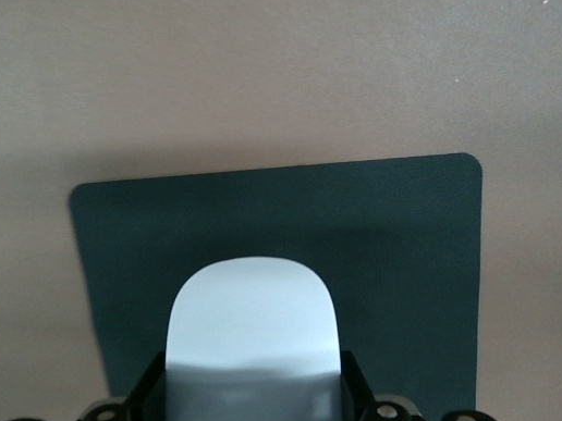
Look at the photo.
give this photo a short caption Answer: robot's view over a desktop
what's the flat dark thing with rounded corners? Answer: looks like a mouse pad
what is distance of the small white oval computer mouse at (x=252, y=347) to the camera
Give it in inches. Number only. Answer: 5.3
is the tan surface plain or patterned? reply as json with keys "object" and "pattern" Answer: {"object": "tan surface", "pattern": "plain"}
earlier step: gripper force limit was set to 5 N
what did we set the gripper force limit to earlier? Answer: the gripper force limit was set to 5 N.
